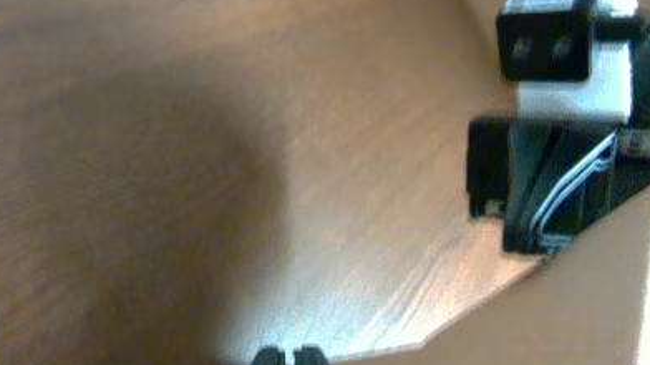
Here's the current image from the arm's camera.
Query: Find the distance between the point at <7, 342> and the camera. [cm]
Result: 22.7 cm.
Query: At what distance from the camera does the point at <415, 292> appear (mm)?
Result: 476 mm.
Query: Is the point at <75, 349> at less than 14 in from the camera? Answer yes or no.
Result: Yes.
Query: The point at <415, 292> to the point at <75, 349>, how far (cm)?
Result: 30.2 cm.
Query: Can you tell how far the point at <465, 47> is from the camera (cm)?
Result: 77.9 cm.
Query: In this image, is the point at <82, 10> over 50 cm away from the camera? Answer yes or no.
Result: No.
